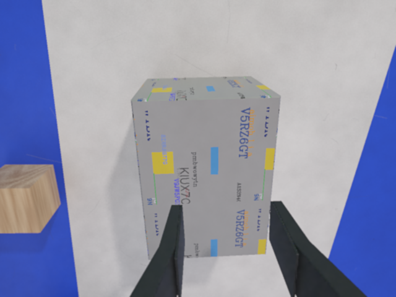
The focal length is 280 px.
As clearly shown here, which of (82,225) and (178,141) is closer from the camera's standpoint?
(178,141)

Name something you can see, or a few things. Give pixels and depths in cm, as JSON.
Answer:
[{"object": "block", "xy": [27, 197], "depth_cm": 21.3}, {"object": "box", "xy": [207, 161], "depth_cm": 16.8}]

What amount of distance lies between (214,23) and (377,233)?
0.879 ft

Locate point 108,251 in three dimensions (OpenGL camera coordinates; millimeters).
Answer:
(-92, -105, -287)

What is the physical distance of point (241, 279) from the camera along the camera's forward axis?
311 millimetres

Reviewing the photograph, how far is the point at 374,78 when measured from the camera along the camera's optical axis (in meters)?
0.232

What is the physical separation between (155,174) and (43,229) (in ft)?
0.572

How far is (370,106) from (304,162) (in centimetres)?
7.2

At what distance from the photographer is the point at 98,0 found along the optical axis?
201 millimetres

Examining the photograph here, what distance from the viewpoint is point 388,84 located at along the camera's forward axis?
0.235 metres

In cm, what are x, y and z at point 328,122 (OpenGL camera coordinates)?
(11.3, 2.2, -24.5)

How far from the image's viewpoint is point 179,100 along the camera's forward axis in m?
0.153

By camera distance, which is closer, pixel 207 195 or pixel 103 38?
pixel 207 195

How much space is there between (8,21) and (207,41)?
145 millimetres

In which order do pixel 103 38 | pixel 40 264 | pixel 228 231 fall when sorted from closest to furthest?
pixel 228 231, pixel 103 38, pixel 40 264

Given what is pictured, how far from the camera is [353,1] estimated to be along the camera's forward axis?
0.209m

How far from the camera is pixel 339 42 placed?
0.219 metres

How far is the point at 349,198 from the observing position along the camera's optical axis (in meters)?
0.277
